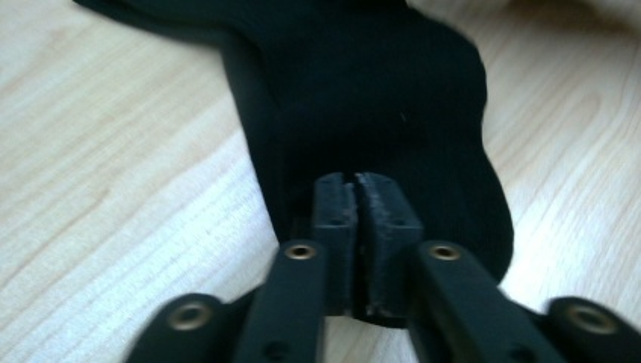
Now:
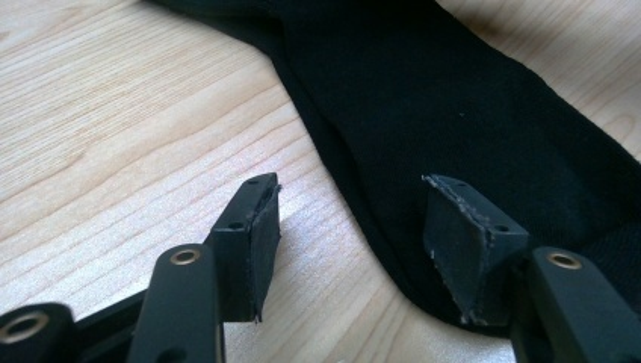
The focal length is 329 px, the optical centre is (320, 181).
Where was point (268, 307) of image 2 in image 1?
hidden
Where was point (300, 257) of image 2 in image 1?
hidden
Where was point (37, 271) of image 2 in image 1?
[96, 302]
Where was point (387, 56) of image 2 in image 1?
[374, 57]
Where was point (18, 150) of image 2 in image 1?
[48, 192]
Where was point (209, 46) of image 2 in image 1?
[201, 62]
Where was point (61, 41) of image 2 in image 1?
[55, 72]
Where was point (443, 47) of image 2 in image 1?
[426, 41]
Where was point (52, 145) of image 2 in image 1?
[77, 184]
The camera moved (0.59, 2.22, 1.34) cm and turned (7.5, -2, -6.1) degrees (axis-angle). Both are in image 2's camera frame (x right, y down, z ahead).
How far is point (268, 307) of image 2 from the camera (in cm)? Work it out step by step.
Match in image 1: hidden, so can't triangulate
Depth by eye: about 9.7 cm
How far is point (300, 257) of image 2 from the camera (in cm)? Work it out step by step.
Match in image 1: hidden, so can't triangulate
Depth by eye: about 10.5 cm
